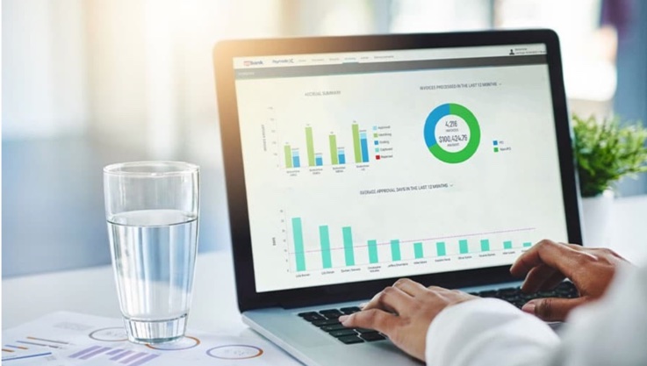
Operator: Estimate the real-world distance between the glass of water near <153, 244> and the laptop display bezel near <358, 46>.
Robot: 0.30 m
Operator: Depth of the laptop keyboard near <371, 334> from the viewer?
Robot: 1.11 m
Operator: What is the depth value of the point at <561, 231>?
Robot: 1.31 m
